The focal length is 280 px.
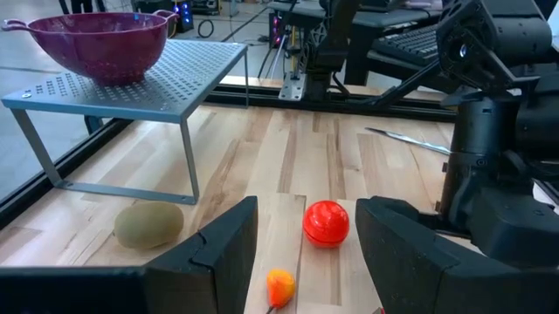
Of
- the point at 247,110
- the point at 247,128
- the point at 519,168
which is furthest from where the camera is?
the point at 247,110

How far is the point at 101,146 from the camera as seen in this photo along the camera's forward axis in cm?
48.9

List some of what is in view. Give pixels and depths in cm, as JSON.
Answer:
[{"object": "tiny orange berry", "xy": [279, 285], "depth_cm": 26.6}, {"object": "pink-red ball", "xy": [326, 223], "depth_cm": 31.4}]

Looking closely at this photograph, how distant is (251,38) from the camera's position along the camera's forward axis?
416.1cm

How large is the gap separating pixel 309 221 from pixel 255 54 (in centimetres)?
369.2

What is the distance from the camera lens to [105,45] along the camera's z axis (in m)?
0.306

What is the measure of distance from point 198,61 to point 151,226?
28.2 cm

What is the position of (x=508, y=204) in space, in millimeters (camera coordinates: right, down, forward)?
(168, 33, 208)

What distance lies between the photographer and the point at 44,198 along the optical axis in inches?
15.04

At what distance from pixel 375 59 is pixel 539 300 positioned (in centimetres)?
85.9

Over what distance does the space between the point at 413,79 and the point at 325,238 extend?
42.0 centimetres

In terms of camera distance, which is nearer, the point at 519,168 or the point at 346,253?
the point at 519,168

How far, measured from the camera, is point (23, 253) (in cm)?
31.1

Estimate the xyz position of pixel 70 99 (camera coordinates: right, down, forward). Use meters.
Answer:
(-0.244, -0.069, 0.322)

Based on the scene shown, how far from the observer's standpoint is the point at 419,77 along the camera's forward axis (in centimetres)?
56.4

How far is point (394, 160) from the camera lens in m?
0.485

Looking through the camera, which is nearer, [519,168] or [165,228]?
[519,168]

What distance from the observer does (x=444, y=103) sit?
293 mm
